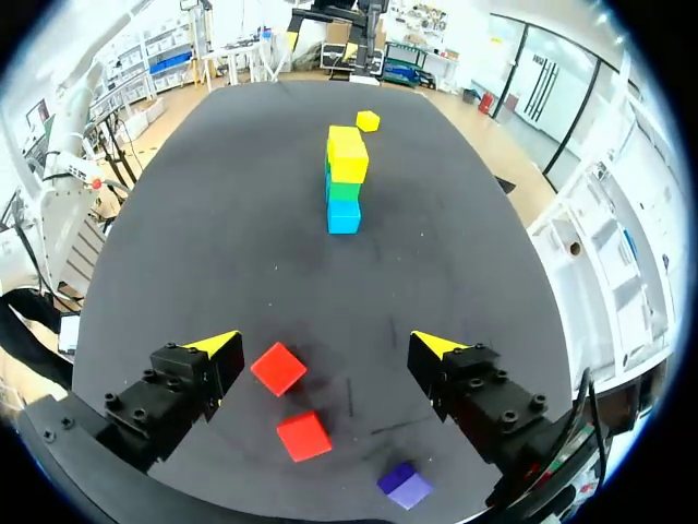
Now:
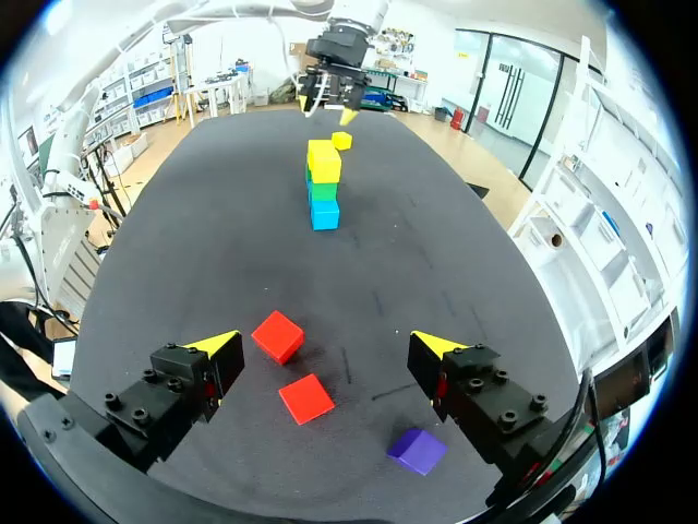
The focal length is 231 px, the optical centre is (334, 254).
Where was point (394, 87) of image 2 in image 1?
[423, 64]
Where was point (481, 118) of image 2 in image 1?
[510, 106]
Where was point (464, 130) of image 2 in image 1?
[491, 115]
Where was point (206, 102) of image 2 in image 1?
[226, 67]
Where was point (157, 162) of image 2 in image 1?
[173, 127]
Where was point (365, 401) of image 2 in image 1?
[364, 435]
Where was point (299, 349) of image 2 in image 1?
[300, 381]
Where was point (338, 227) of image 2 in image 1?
[357, 232]
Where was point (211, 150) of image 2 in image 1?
[220, 124]
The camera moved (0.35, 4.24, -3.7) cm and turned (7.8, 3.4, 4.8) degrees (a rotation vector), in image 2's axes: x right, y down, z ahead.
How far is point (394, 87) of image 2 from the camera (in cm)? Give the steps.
In image 1: (423, 64)
Lens distortion: too large to triangulate
Depth by eye ≈ 353.3 cm
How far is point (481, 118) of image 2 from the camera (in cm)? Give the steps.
In image 1: (510, 106)
Lens distortion: too large to triangulate
Depth by eye ≈ 323.8 cm
